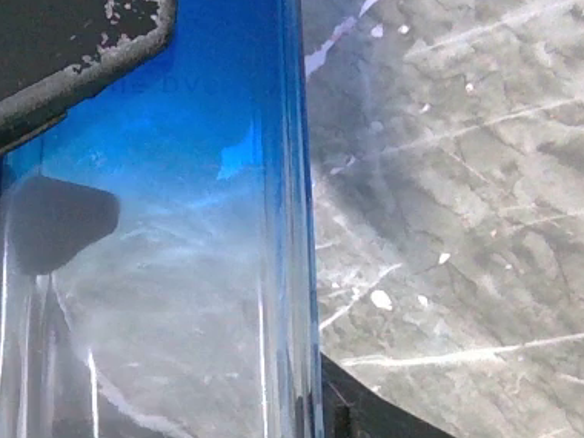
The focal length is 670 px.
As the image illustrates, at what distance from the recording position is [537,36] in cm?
22.0

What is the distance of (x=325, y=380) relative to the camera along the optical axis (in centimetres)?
11.3

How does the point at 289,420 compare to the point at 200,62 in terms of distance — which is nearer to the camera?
the point at 289,420

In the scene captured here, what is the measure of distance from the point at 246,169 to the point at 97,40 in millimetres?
34

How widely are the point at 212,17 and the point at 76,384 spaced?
0.237 feet

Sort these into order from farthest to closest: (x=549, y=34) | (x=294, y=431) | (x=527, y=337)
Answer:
1. (x=527, y=337)
2. (x=549, y=34)
3. (x=294, y=431)

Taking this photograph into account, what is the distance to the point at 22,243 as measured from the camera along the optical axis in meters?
0.107

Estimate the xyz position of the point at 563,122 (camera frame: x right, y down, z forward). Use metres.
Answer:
(0.081, -0.029, 0.223)

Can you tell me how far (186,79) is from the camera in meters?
0.123

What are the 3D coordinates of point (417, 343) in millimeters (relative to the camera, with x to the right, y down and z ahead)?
(46, 47, 259)

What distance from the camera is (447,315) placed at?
252mm

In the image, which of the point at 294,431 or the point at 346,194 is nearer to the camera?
the point at 294,431

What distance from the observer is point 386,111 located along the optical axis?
24.3cm

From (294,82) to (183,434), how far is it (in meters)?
0.066

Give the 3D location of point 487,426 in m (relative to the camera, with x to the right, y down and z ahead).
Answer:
(0.071, 0.077, 0.255)

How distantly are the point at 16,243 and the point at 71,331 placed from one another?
18 millimetres

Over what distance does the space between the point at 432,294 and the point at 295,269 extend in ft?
0.489

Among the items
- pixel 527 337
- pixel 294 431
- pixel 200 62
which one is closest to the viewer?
pixel 294 431

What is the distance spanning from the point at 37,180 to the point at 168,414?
0.046 m

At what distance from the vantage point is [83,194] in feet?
0.364

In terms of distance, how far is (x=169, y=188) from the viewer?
0.376ft

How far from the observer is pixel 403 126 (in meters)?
0.242

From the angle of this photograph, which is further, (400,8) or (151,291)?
(400,8)
